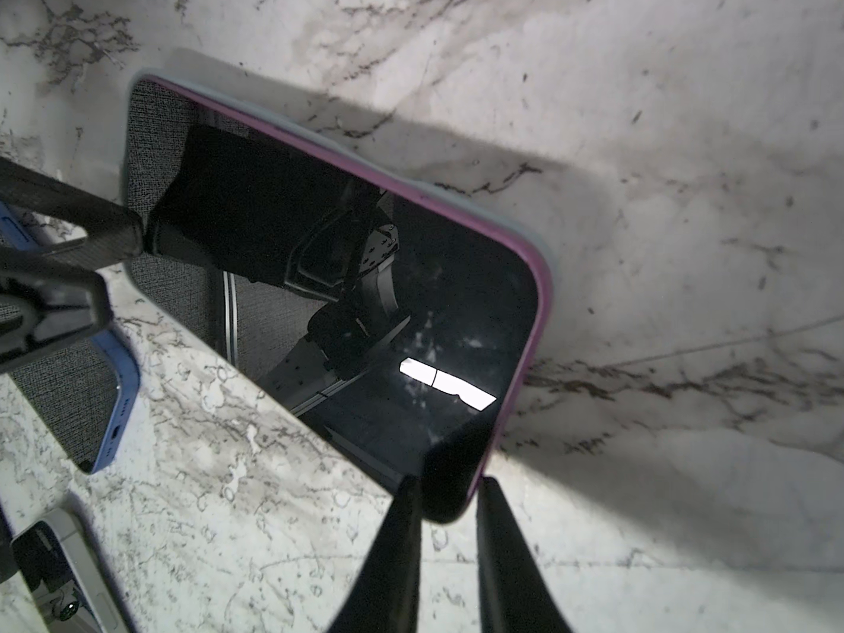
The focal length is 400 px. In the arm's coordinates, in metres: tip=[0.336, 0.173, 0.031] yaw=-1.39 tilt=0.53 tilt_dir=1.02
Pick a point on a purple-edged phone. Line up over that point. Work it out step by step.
Purple-edged phone: at (371, 294)
Spot straight below the gripper: (452, 487)
Gap right in the image: about -0.022 m
Gap up in the image: about 0.044 m
Image right, in the arm's axes = (cos(yaw), sin(yaw)) = (cos(-1.39), sin(-1.39)) = (0.180, -0.984)
Image up, in the arm's axes = (-sin(yaw), cos(yaw)) = (0.984, 0.180)
Move = gap right * image right + gap up * image up = -0.022 * (0.180, -0.984) + 0.044 * (0.984, 0.180) = (0.039, 0.030) m
New position = tip + move = (0.336, 0.173) + (0.039, 0.030) = (0.375, 0.203) m
Distance to move = sqrt(0.039^2 + 0.030^2) = 0.049 m
Lined up before moving (within 0.02 m)? 0.049 >= 0.02, so no
